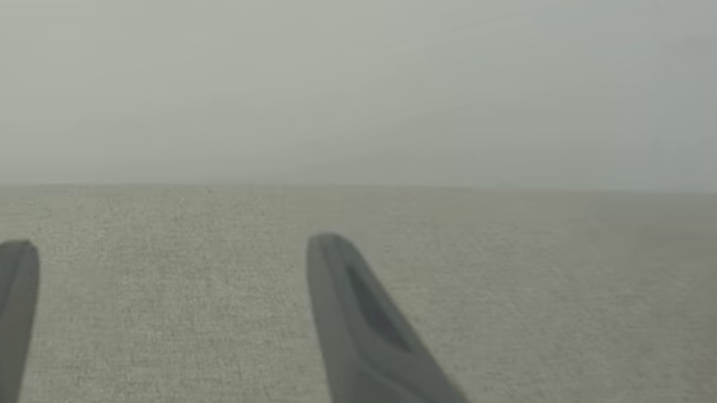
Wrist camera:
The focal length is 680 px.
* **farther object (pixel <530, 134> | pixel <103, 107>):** pixel <530, 134>
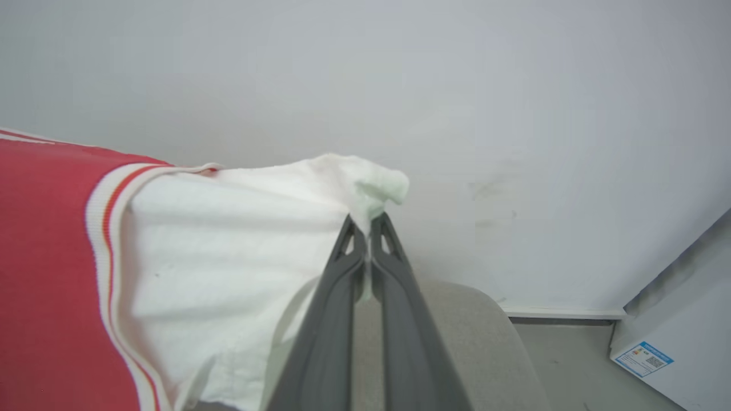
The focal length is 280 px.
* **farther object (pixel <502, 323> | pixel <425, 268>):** pixel <425, 268>
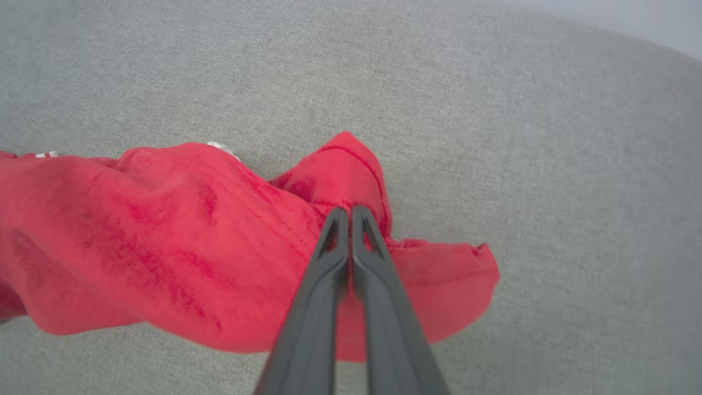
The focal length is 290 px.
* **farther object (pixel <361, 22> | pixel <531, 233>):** pixel <361, 22>
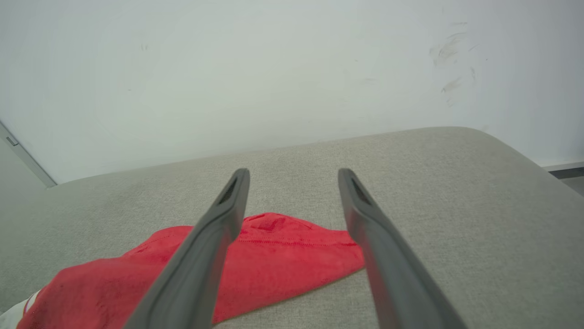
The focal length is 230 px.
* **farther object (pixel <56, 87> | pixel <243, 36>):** pixel <56, 87>
